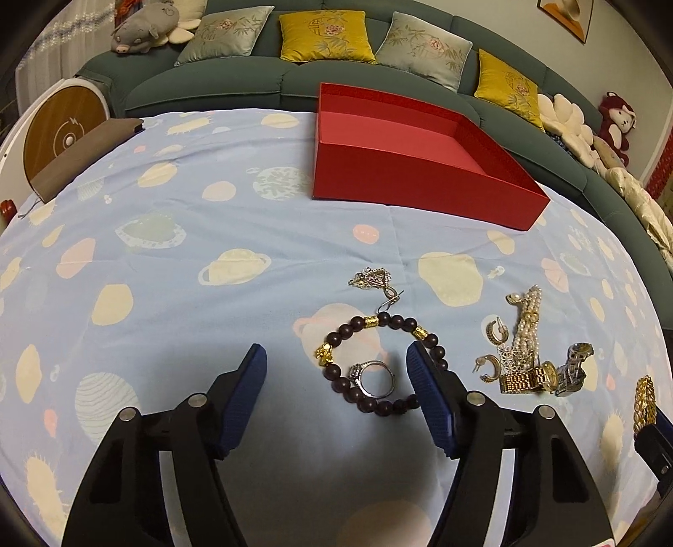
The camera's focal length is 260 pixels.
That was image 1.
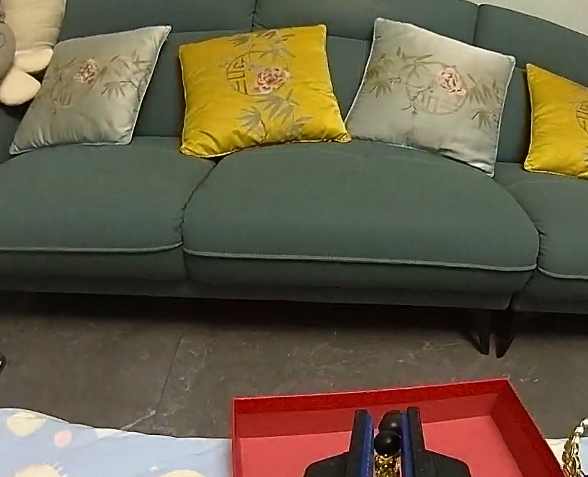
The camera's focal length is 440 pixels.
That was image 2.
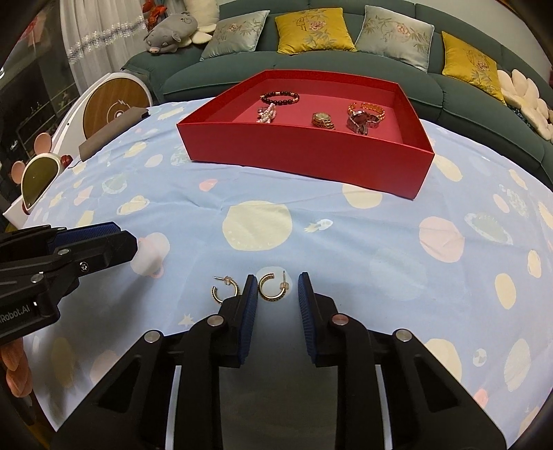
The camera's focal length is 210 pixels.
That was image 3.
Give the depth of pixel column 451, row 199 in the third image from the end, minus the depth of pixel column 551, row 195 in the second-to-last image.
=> -28.7 inches
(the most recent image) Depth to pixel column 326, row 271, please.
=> approximately 5.1 inches
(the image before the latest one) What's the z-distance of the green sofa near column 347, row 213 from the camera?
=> approximately 32.2 inches
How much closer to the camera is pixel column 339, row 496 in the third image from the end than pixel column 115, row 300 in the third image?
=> 1.5 inches
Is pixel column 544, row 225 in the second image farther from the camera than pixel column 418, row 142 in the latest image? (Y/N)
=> Y
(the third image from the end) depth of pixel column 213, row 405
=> approximately 2.8 inches
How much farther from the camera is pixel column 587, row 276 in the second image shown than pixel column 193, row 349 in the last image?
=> 28.3 inches
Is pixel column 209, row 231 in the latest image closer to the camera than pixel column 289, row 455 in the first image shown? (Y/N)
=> N
